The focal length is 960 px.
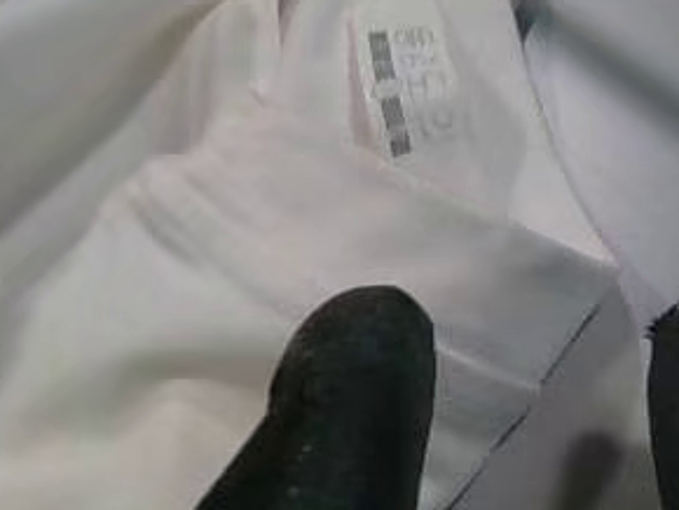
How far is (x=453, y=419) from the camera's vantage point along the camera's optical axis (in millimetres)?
116

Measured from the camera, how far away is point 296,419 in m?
0.075

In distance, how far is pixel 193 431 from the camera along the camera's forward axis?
122 mm

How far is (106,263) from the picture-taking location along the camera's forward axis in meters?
0.143

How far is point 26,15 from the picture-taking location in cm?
14.1

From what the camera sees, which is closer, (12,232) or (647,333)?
(647,333)

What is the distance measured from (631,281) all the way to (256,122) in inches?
2.40

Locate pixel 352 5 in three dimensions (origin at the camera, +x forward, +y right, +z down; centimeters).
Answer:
(16.1, 0.2, -4.2)

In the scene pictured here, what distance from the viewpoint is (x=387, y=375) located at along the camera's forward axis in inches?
3.26

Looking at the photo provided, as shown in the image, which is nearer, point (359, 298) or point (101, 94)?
point (359, 298)

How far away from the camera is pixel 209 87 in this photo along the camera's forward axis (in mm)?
153

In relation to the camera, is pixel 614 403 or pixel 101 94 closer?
pixel 614 403

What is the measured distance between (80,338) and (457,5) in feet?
0.260

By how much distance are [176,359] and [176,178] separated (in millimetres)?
30

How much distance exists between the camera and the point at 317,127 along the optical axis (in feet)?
0.457

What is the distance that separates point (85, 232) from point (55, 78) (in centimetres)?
2.3

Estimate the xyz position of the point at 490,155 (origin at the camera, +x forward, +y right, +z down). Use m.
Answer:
(0.140, 0.023, -0.015)

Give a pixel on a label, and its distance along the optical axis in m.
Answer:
(406, 92), 0.145 m
